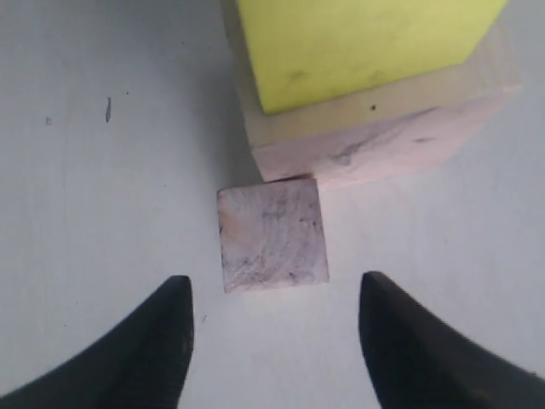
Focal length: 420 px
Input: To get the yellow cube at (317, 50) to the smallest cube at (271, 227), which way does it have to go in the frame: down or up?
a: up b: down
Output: b
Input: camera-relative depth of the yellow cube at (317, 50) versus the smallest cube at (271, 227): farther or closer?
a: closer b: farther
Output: a
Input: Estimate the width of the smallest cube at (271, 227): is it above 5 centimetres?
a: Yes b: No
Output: b
